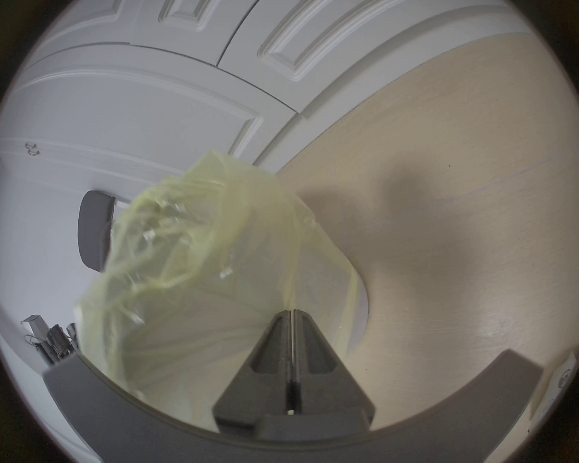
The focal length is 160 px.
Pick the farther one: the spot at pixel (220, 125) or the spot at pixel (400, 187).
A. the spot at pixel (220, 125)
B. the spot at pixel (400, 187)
A
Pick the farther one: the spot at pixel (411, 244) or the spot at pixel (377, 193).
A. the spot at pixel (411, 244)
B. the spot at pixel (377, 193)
B
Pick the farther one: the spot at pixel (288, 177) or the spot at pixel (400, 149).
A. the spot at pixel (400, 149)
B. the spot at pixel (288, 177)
B
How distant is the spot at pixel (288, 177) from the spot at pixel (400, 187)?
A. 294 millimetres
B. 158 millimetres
A
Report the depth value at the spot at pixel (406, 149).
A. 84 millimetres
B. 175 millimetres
B
